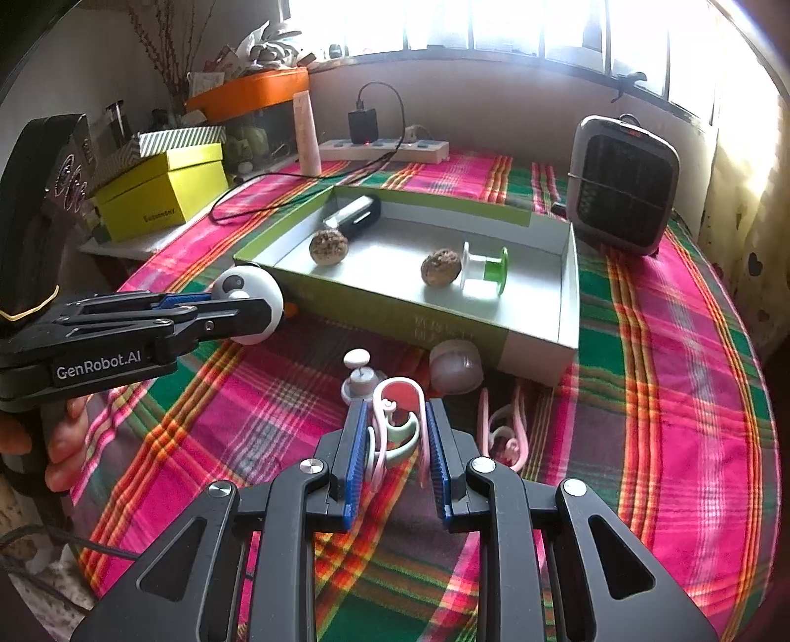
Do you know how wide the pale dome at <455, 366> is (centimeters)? 2.7 cm.
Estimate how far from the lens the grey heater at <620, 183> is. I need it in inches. 7.9 in.
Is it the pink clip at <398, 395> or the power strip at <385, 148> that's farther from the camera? The power strip.
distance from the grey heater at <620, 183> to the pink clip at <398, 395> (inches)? 11.1 in.
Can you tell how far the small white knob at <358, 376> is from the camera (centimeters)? 14.9 cm.
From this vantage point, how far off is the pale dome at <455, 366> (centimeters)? 14.4 cm.
